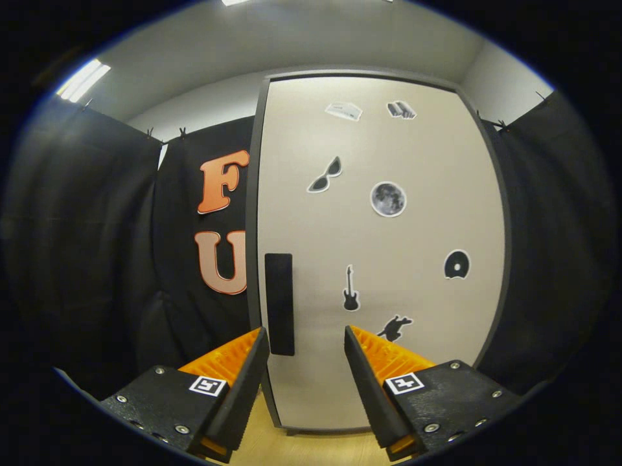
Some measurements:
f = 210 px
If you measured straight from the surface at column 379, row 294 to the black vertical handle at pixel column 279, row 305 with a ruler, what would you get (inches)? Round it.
approx. 4 inches
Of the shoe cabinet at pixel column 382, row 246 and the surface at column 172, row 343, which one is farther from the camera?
the surface at column 172, row 343
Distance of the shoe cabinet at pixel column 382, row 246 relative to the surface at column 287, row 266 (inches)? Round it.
approx. 4 inches
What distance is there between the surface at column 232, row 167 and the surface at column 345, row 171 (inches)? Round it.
approx. 29 inches
